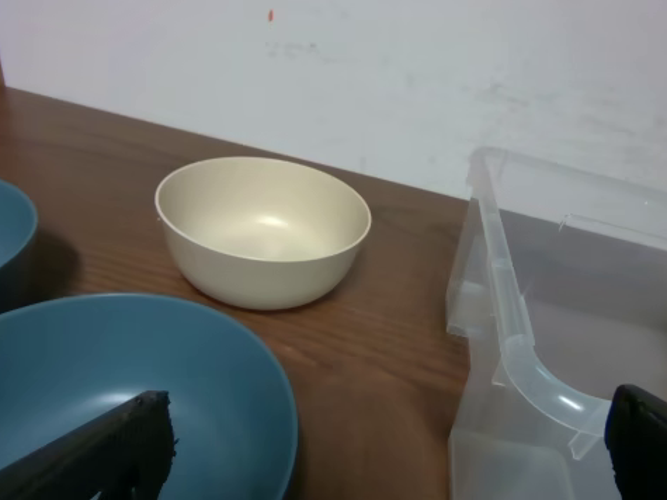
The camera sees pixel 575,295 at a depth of 41.3 centimetres.
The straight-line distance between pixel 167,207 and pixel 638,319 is 43.6 centimetres.
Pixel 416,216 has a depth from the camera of 53.2 centimetres.
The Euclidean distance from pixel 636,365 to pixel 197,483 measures 35.1 centimetres.
